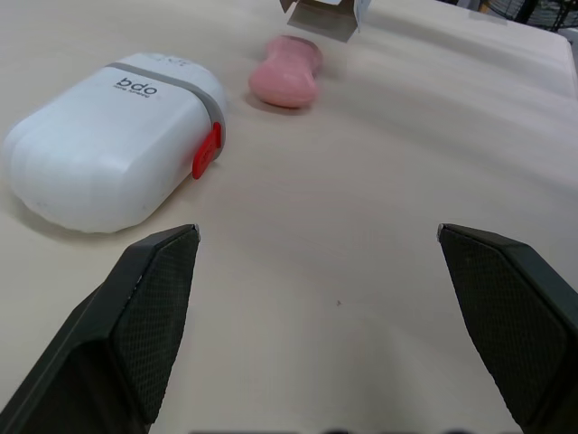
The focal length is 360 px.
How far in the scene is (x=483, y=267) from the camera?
0.080 metres

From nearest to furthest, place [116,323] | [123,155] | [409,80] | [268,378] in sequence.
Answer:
1. [116,323]
2. [268,378]
3. [123,155]
4. [409,80]

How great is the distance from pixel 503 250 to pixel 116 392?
0.079 meters

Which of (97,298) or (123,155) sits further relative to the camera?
(123,155)

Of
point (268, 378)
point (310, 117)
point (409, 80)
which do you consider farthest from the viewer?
point (409, 80)

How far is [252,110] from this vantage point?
0.231m

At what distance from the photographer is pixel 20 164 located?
13.1 centimetres

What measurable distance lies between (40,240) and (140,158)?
4.9 centimetres

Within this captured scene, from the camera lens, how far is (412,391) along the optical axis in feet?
0.346

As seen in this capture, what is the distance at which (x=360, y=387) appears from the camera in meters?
0.108

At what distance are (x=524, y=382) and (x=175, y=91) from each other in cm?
16.6

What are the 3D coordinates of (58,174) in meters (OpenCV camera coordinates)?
(-0.085, -0.014, 0.130)

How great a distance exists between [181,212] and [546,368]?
134 millimetres

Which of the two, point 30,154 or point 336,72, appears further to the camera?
point 336,72

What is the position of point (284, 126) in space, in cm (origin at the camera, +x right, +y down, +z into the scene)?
(-0.3, -5.5, 22.3)

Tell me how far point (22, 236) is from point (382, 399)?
0.142 m

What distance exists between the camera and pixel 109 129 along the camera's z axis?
0.460ft

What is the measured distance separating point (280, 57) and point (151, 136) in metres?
0.136

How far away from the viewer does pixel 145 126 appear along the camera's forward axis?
5.80 inches

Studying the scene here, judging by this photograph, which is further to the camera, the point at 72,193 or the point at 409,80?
the point at 409,80

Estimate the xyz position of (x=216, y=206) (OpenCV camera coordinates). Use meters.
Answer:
(-0.033, -0.003, 0.160)

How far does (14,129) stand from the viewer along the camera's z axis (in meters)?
0.134

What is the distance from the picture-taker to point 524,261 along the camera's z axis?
0.230 feet
